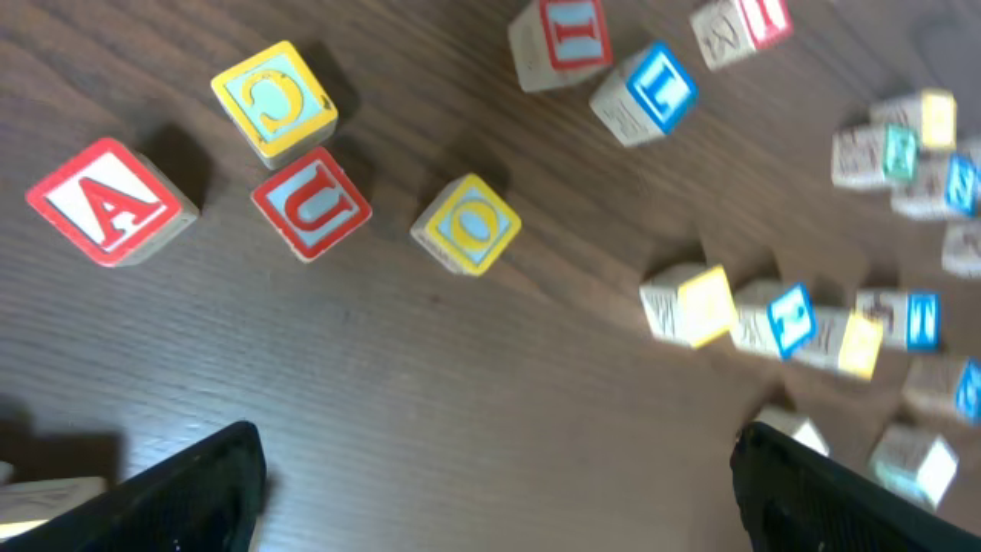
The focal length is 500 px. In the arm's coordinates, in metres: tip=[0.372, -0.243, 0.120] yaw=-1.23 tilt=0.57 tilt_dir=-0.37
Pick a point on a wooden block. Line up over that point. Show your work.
Wooden block: at (278, 105)
Where the gripper would land: (375, 345)
Error right in the picture ~ -0.039 m
Error up in the picture ~ 0.088 m
Picture right, in the arm's axes = (cos(yaw), sin(yaw)) = (cos(-1.23), sin(-1.23)) = (0.334, -0.942)
Picture up, in the arm's axes = (-sin(yaw), cos(yaw)) = (0.942, 0.334)
Move = error right * picture right + error up * picture up = -0.039 * (0.334, -0.942) + 0.088 * (0.942, 0.334) = (0.070, 0.066) m
New position = tip + move = (0.372, -0.243) + (0.070, 0.066) = (0.442, -0.177) m
Distance to move = sqrt(0.070**2 + 0.066**2) = 0.096 m
Lined up already (within 0.02 m)? 0.096 >= 0.02, so no
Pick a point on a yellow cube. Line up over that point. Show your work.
Yellow cube: at (468, 224)
Where the gripper would land: (375, 345)
Error right in the picture ~ 0.029 m
Error up in the picture ~ 0.050 m
Picture right, in the arm's axes = (cos(yaw), sin(yaw)) = (cos(-1.23), sin(-1.23)) = (0.334, -0.942)
Picture up, in the arm's axes = (-sin(yaw), cos(yaw)) = (0.942, 0.334)
Move = error right * picture right + error up * picture up = 0.029 * (0.334, -0.942) + 0.050 * (0.942, 0.334) = (0.057, -0.011) m
New position = tip + move = (0.372, -0.243) + (0.057, -0.011) = (0.429, -0.254) m
Distance to move = sqrt(0.057**2 + (-0.011)**2) = 0.058 m
Lined up already (within 0.02 m)? 0.058 >= 0.02, so no
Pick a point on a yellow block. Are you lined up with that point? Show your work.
Yellow block: at (710, 316)
Where the gripper would land: (375, 345)
Error right in the picture ~ 0.149 m
Error up in the picture ~ 0.011 m
Picture right, in the arm's axes = (cos(yaw), sin(yaw)) = (cos(-1.23), sin(-1.23)) = (0.334, -0.942)
Picture up, in the arm's axes = (-sin(yaw), cos(yaw)) = (0.942, 0.334)
Move = error right * picture right + error up * picture up = 0.149 * (0.334, -0.942) + 0.011 * (0.942, 0.334) = (0.060, -0.137) m
New position = tip + move = (0.372, -0.243) + (0.060, -0.137) = (0.432, -0.380) m
Distance to move = sqrt(0.060**2 + (-0.137)**2) = 0.150 m
Lined up (within 0.02 m)? 0.150 >= 0.02, so no
